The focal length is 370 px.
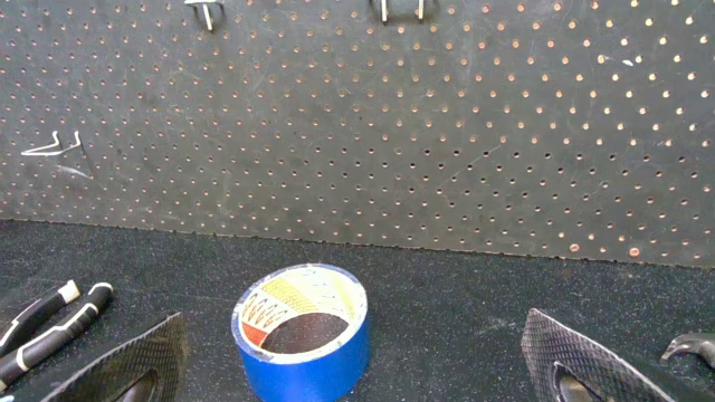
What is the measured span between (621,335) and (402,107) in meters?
0.25

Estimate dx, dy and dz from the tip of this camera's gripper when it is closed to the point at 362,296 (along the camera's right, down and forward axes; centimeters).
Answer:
(0.5, 3.3, 15.3)

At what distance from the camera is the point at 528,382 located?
0.809 feet

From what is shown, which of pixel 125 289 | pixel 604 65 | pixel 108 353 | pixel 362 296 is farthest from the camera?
pixel 125 289

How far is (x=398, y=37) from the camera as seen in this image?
29.5 cm

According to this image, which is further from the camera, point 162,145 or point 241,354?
point 162,145

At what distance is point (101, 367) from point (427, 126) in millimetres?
294

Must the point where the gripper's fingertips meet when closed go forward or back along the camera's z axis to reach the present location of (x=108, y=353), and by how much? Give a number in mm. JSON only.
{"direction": "back", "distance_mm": 28}

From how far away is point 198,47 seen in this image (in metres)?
0.33

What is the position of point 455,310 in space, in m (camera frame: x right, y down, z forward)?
(0.083, 0.089, 0.305)

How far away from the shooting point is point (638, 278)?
327mm

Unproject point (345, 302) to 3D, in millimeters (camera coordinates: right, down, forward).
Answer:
(-7, 75, 282)

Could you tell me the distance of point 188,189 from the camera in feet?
1.31

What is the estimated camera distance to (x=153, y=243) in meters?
0.41

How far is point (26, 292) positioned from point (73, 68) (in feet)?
0.73

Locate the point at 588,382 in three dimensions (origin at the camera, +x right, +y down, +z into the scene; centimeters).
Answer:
(4.6, 3.6, 7.2)

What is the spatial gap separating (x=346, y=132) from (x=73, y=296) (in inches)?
11.55

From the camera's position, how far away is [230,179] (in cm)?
38.3

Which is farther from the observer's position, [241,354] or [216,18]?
[216,18]

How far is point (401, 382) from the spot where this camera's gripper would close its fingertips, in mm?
180

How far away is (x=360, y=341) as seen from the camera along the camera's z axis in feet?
0.79

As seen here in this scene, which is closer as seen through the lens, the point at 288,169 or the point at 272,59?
the point at 272,59

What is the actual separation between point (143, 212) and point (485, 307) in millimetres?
383

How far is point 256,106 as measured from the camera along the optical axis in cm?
34.3

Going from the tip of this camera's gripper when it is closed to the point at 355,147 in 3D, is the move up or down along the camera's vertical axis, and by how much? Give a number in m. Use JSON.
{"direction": "up", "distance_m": 0.083}

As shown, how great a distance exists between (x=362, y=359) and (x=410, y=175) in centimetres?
16.9

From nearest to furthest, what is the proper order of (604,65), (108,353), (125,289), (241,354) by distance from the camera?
(108,353)
(241,354)
(604,65)
(125,289)
